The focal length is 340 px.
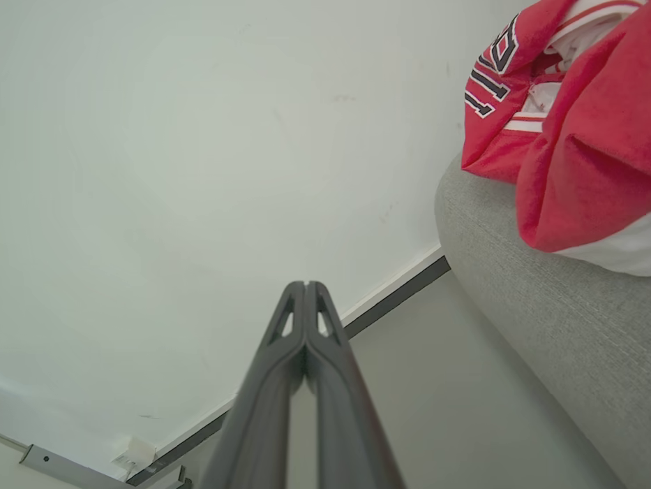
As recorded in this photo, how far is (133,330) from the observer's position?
745 millimetres

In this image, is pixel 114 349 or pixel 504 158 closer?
pixel 504 158

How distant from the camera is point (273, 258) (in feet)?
2.32

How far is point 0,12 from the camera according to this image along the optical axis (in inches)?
18.70

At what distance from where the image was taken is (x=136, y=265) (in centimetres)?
67.5

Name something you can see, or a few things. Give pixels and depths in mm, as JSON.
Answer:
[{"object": "clothing", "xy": [609, 150], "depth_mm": 144}, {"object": "seat", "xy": [598, 355], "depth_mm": 203}]

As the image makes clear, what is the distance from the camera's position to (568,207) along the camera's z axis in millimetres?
181

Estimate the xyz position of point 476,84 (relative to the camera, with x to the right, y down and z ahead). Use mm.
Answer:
(132, -140, 313)

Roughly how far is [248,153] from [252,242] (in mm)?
174

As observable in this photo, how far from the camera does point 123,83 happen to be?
53.8cm

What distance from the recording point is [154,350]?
0.78m

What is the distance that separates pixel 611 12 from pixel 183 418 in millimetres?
1084

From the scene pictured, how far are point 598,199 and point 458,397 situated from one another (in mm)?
496

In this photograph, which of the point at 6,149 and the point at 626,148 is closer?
the point at 626,148

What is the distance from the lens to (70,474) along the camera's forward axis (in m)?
0.73

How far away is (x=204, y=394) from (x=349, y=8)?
0.89 m

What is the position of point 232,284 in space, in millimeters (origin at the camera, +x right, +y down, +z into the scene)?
(-204, 87, 721)

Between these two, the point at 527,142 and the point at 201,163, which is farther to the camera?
the point at 201,163
